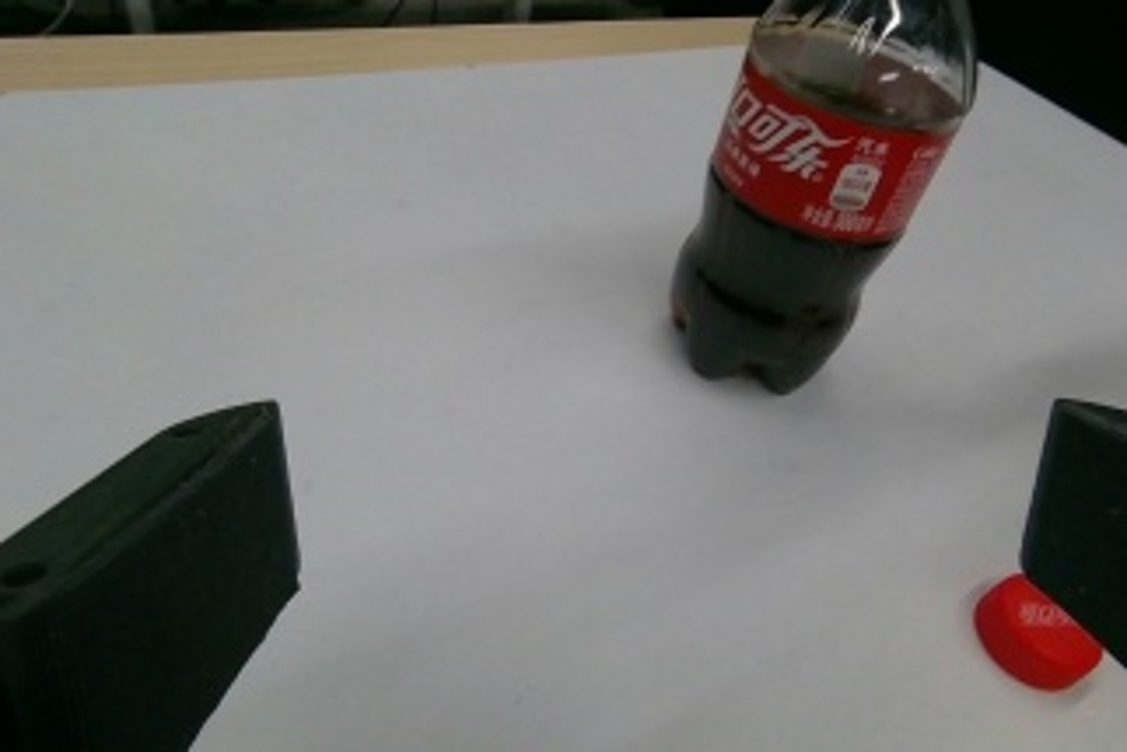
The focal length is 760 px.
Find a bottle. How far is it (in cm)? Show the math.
Location: (796, 229)
Edges: (716, 149), (912, 214)
Apparent span = sqrt((912 - 716)^2 + (214 - 149)^2) = 206 px
Real span: about 5.8 cm
Depth = focal length * real span / apparent span = 760 * 5.8 / 206 = 21.4 cm
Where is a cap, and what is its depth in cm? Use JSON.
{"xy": [1037, 634], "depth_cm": 19.9}
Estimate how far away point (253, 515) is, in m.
0.08
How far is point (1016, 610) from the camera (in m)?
0.20
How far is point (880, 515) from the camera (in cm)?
23.5
